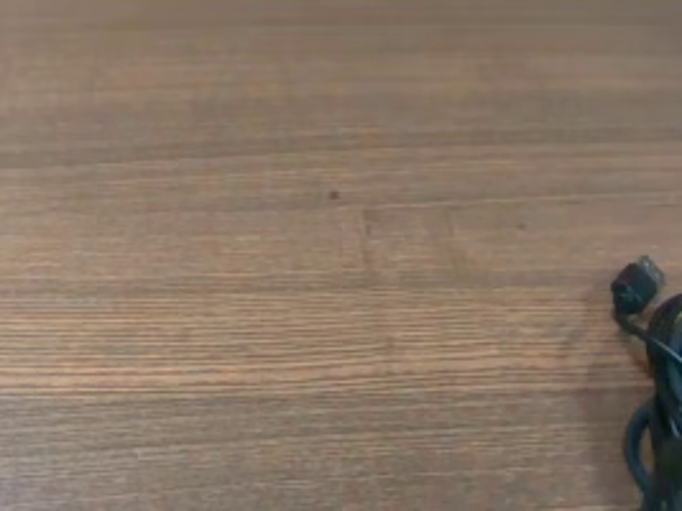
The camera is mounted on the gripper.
Operator: How far back from the lens is the point at (381, 463)? Round it.
Robot: Roughly 0.27m
Operator: From the camera's point of view, is the point at (295, 323) or the point at (476, 139) farther away?
Robot: The point at (476, 139)
Operator: The point at (21, 502) — depth? Round it.
Robot: Roughly 0.25m
Operator: What depth does the camera see the point at (381, 420) at? Round it.
Robot: Roughly 0.29m
Operator: what is distance of the point at (667, 479) to the camera
Round it.
Robot: Roughly 0.10m
Operator: Depth estimate for the point at (507, 190), please. Round it.
Robot: Roughly 0.39m
Operator: What distance is there between the point at (295, 323) and the point at (21, 502)? Round it.
Robot: Roughly 0.11m
